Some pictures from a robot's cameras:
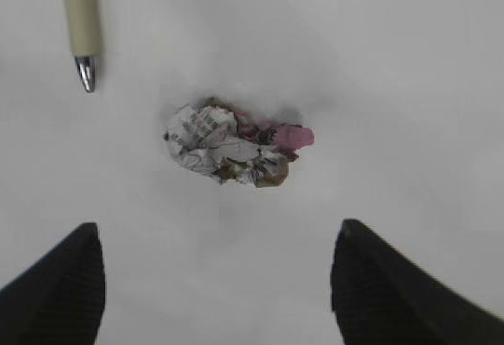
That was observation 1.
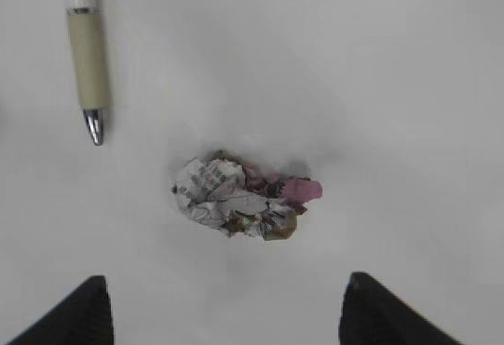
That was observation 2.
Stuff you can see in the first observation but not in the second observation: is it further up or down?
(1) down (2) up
1
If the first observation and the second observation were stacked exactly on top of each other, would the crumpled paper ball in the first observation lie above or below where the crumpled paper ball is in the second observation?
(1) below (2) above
2
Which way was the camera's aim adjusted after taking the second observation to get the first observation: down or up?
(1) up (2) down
2
